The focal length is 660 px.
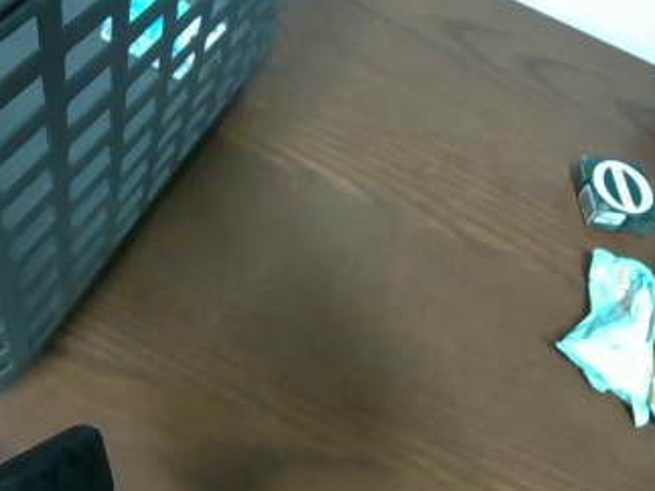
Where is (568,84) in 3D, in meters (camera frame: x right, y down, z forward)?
(0.240, -0.160, 0.625)

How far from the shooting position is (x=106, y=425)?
0.37 metres

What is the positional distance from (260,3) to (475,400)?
285mm

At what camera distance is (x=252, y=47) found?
17.97 inches

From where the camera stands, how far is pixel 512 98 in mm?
592

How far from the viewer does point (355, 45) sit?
58.8 centimetres

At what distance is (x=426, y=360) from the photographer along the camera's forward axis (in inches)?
16.83

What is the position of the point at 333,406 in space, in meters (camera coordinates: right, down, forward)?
(0.005, 0.096, 0.399)

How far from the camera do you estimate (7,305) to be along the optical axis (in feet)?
0.91

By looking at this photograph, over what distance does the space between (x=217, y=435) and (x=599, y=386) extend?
0.819ft

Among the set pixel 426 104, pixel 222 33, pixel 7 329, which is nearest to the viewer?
pixel 7 329

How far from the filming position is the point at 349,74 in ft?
1.85

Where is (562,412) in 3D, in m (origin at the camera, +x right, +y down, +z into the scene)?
(0.158, 0.112, 0.425)

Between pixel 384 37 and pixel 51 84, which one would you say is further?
pixel 384 37

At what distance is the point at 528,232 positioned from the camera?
19.97 inches

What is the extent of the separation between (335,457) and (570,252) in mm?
252

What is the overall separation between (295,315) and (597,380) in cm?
20.7

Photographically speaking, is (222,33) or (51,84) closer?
(51,84)

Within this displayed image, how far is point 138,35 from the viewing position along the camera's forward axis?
259mm

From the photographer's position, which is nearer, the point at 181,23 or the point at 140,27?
the point at 140,27

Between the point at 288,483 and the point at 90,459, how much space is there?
0.29 meters

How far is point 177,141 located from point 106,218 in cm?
7.8

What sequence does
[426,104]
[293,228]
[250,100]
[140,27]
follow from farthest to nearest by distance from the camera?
[426,104], [250,100], [293,228], [140,27]
